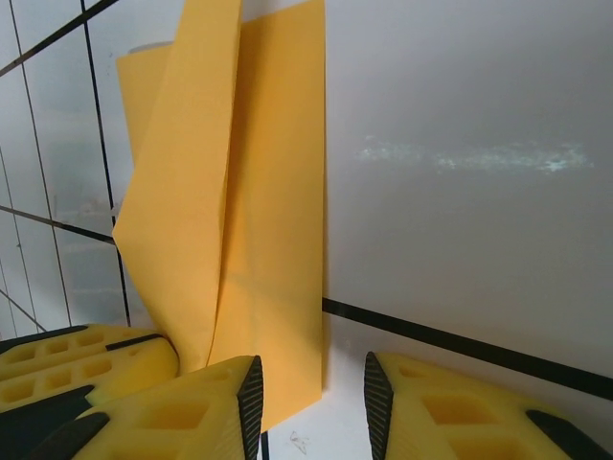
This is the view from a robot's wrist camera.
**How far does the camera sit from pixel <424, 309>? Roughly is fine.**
I'd estimate 0.08 m.

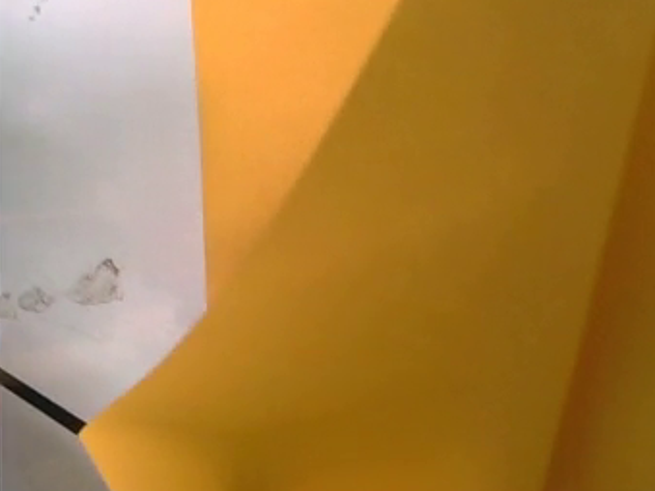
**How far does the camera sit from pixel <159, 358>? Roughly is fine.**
I'd estimate 0.12 m.

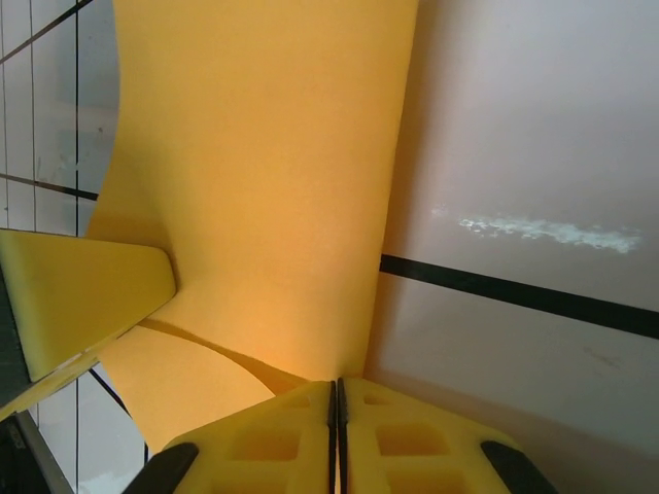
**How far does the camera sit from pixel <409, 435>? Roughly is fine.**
I'd estimate 0.07 m.

